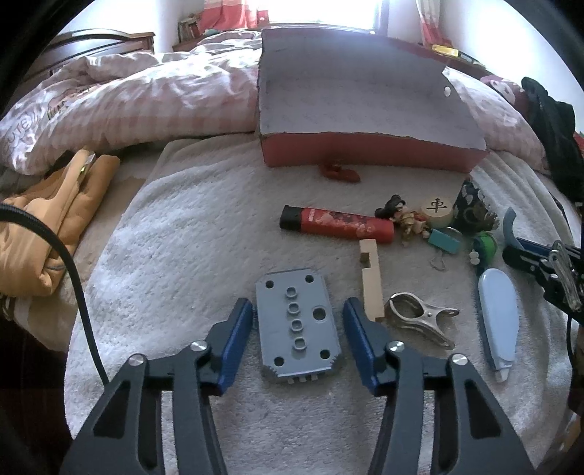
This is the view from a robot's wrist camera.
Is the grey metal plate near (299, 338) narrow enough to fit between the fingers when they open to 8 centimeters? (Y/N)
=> Y.
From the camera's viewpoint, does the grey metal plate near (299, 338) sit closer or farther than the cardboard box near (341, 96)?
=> Closer.
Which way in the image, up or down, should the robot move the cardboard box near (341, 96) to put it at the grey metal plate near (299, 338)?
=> Down.
